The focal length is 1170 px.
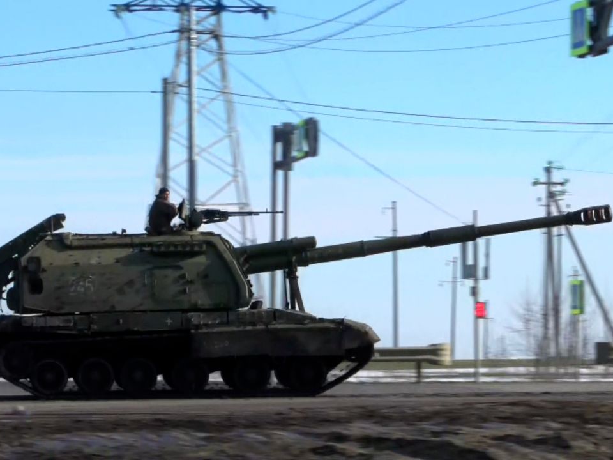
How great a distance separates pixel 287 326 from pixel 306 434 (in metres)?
8.33

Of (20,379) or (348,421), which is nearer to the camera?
(348,421)

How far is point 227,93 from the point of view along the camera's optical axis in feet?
104

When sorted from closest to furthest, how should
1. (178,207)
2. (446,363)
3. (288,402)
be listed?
(288,402), (178,207), (446,363)

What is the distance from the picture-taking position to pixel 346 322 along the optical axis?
19.7m

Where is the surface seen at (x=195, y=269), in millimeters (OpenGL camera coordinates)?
(-1870, -663, -19796)

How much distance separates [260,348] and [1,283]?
4.83 m

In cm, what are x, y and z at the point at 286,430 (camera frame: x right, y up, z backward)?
(-20, -197, -1146)

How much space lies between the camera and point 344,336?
19.6 meters

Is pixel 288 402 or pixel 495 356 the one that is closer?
pixel 288 402

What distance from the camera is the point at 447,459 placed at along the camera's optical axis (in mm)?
9680

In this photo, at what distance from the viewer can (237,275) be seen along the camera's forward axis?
19.9 m

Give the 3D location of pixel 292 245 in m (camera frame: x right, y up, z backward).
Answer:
(-0.25, -0.28, -20.96)

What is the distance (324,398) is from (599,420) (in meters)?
7.05

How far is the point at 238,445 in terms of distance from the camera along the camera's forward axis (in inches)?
407

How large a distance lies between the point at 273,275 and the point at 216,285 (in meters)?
4.61

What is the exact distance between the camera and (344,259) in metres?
21.5

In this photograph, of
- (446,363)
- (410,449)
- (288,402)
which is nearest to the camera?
(410,449)

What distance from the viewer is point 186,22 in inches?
1264

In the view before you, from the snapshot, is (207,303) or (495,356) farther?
(495,356)

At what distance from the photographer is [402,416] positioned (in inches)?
506

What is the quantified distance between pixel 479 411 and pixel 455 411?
0.93ft

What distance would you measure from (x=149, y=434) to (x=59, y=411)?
467cm
